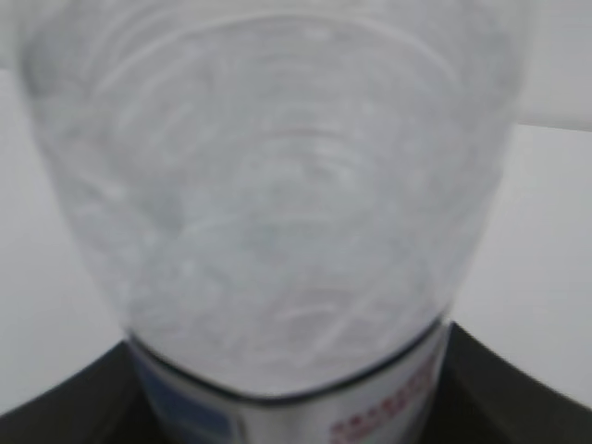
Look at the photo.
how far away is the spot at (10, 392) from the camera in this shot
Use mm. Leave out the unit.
231
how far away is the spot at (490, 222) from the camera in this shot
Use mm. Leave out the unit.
325
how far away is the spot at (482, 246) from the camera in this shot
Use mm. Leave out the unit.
307
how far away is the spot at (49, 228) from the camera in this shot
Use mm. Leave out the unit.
316
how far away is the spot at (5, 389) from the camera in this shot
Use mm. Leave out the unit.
231
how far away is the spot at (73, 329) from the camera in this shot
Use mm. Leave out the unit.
258
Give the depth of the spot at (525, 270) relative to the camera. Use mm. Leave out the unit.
292
